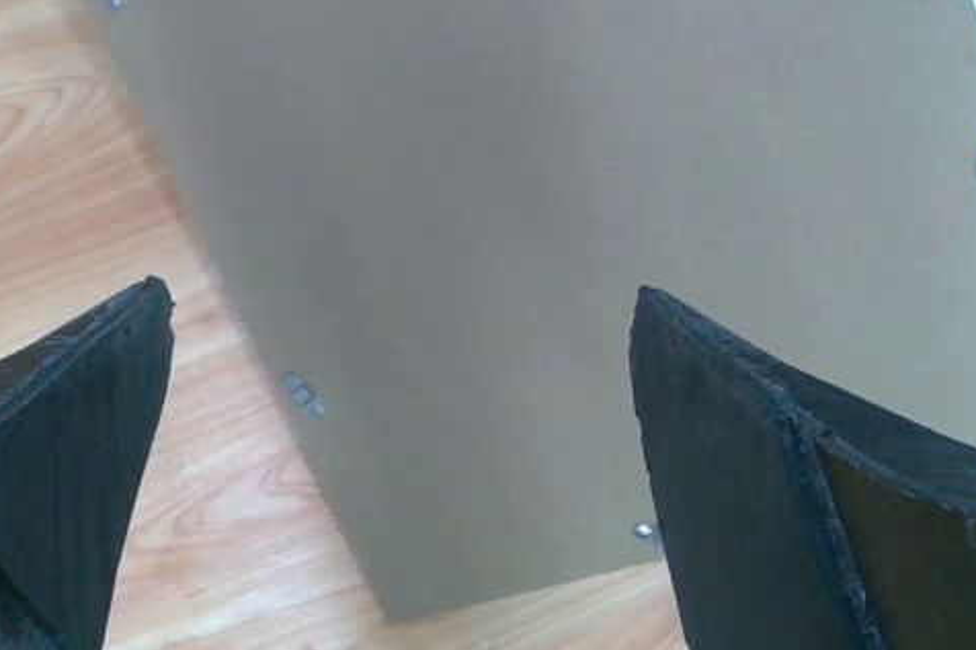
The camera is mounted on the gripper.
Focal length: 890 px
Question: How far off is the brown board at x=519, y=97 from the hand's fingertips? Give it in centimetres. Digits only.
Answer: 19.2

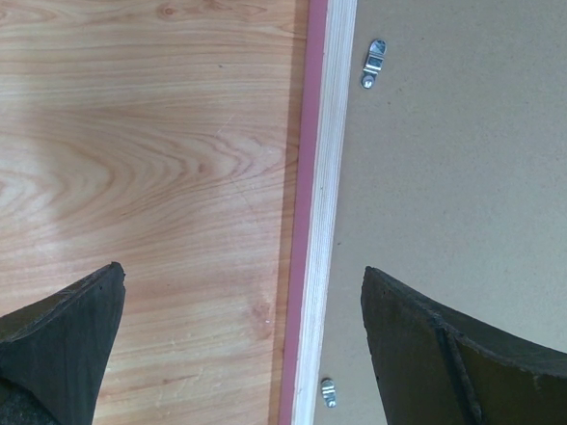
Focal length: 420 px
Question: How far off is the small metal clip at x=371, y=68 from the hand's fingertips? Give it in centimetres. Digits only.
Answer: 14.3

